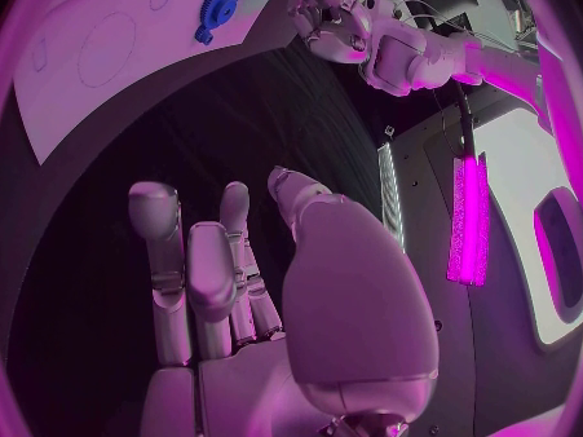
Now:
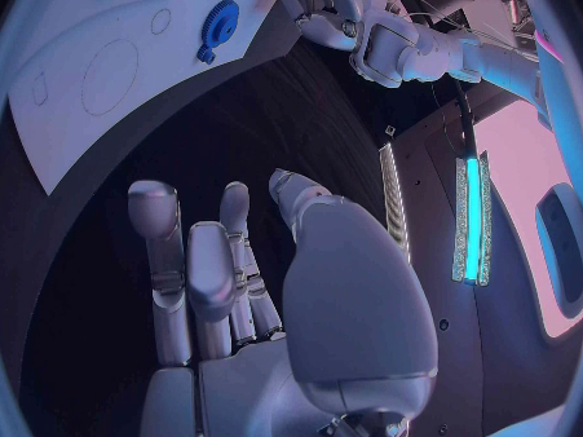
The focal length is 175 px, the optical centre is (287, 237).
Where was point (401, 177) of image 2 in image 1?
[398, 178]
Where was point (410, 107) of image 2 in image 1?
[410, 109]
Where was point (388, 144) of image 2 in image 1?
[387, 144]
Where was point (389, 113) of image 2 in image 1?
[389, 113]
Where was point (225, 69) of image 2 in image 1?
[223, 53]
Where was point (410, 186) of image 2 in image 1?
[407, 187]
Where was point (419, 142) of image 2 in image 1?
[418, 144]
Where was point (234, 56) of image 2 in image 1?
[232, 41]
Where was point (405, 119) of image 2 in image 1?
[404, 121]
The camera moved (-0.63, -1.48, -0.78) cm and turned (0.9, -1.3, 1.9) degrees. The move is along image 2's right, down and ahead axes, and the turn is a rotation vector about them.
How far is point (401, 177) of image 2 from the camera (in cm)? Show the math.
In image 1: (398, 178)
Lens distortion: too large to triangulate
Depth ≈ 203.4 cm
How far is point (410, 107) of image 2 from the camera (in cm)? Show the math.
In image 1: (410, 109)
Lens distortion: too large to triangulate
Depth ≈ 199.9 cm
